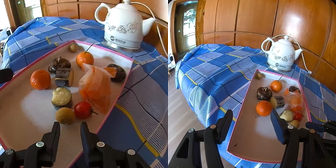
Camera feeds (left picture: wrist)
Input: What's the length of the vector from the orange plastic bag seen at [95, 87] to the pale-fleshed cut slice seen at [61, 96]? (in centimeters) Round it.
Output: About 5 centimeters, straight-line.
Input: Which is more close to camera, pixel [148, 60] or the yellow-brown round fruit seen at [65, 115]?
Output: The yellow-brown round fruit seen at [65, 115] is closer to the camera.
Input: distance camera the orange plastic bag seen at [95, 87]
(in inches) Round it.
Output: Depth: 6 inches.
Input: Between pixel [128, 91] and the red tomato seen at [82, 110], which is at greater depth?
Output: The farther one is pixel [128, 91].
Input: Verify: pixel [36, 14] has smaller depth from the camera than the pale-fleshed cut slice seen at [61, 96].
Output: no
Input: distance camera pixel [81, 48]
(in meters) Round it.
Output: 0.30 meters.
